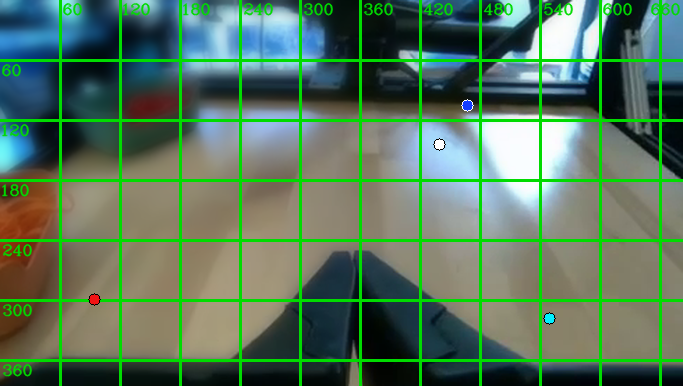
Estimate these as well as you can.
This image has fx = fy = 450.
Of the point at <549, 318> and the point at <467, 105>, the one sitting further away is the point at <467, 105>.
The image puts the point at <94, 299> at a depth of 12.6 in.
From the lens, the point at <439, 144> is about 22.3 in away.
